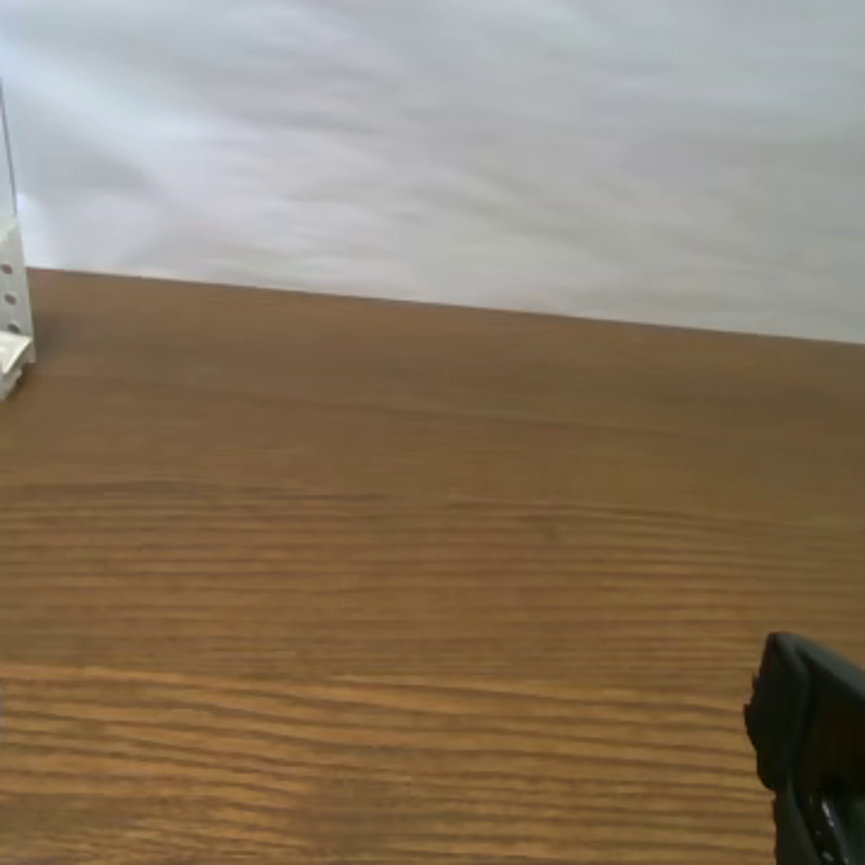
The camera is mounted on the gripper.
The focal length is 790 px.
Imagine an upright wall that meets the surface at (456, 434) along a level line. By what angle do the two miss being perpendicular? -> approximately 0 degrees
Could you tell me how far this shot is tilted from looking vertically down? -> approximately 59 degrees
